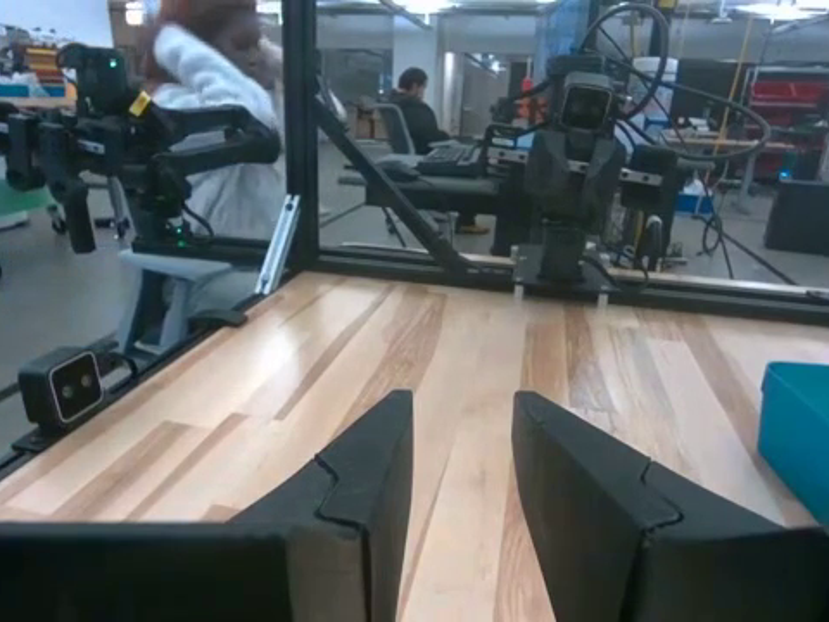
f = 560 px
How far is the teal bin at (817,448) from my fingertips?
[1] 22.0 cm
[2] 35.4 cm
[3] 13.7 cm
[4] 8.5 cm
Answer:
2
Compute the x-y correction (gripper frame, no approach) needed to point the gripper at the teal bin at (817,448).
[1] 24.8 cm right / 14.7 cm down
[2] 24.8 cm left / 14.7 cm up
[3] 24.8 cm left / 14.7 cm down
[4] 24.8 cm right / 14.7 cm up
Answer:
1
